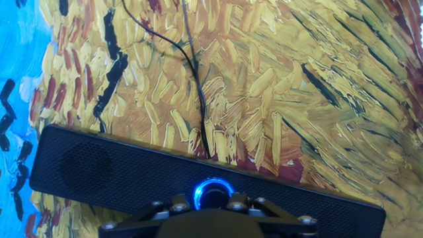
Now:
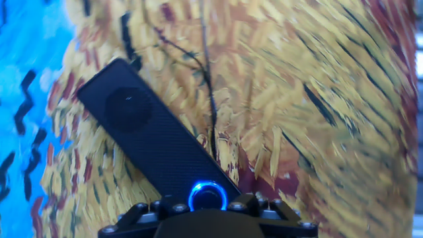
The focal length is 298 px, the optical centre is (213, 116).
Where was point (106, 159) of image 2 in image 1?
hidden
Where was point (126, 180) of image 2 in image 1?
hidden
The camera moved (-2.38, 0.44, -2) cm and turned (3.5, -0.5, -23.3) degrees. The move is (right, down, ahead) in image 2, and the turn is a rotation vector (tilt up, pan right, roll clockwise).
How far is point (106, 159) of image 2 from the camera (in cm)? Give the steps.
Match in image 1: hidden, so can't triangulate
Depth by eye ~ 31.9 cm
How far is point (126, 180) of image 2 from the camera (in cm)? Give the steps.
Match in image 1: hidden, so can't triangulate
Depth by eye ~ 32.0 cm
